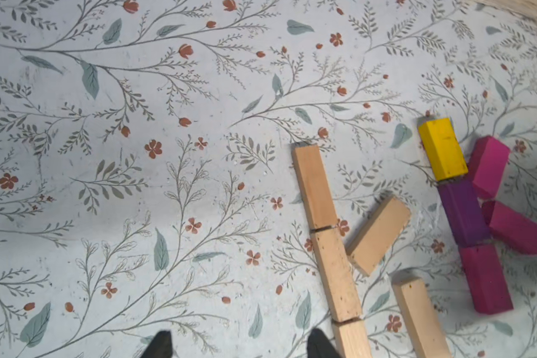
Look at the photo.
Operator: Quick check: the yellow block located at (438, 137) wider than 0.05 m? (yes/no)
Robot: No.
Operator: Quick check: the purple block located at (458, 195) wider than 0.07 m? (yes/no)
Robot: No.
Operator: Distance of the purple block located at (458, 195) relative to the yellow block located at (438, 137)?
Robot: ~0.059 m.
